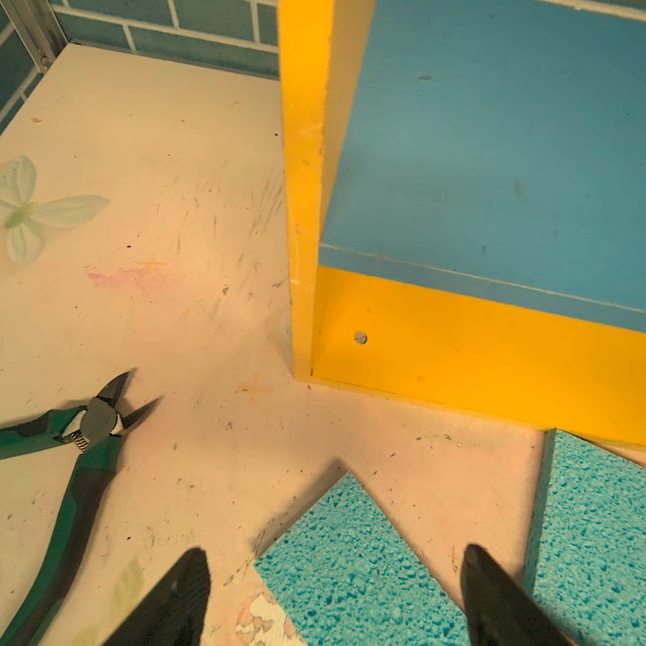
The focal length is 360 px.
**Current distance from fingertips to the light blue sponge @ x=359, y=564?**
around 0.139 meters

